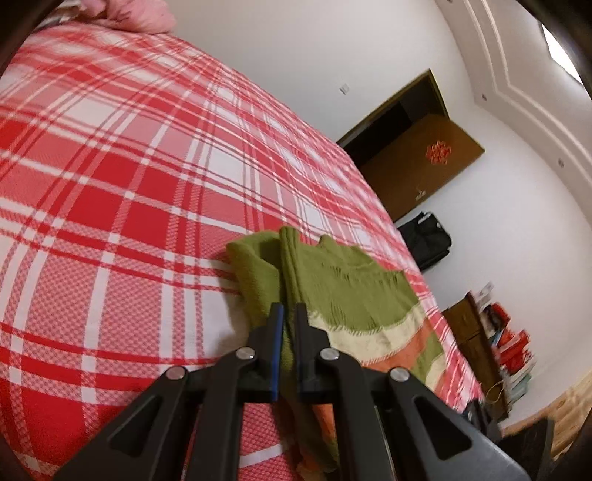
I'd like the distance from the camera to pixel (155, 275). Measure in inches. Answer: 4.3
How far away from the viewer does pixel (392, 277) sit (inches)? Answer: 15.3
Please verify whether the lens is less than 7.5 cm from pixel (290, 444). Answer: No
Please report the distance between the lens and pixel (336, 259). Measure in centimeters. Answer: 28.3
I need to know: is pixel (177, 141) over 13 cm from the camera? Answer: Yes
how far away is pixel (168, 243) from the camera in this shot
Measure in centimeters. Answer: 12.8
